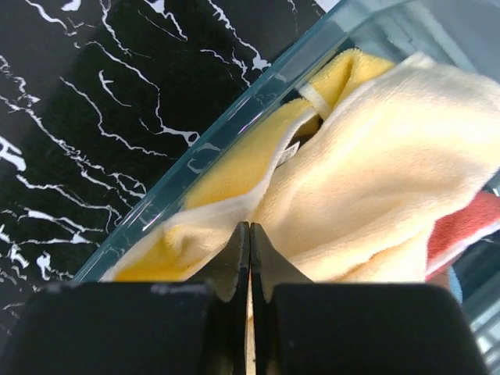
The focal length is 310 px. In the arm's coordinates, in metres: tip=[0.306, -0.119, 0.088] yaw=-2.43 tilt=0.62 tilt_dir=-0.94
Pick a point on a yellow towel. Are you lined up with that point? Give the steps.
Yellow towel: at (405, 150)
Spot straight below the gripper: (245, 189)
Offset right in the image ≈ 0.086 m
Offset up in the image ≈ 0.035 m
Image right, in the arm's axes = (cos(yaw), sin(yaw)) = (cos(-2.43), sin(-2.43)) = (-0.757, -0.653)
Image up, in the arm's axes = (-sin(yaw), cos(yaw)) = (0.653, -0.757)
Move = offset right · image right + offset up · image up = 0.086 · (-0.757, -0.653) + 0.035 · (0.653, -0.757) = (-0.042, -0.083) m
Goal = tip + move = (0.306, -0.119) + (-0.042, -0.083) = (0.264, -0.202) m
Distance to move = √((-0.042)² + (-0.083)²) = 0.093 m
Lined up (within 0.02 m)? 0.093 ≥ 0.02, so no
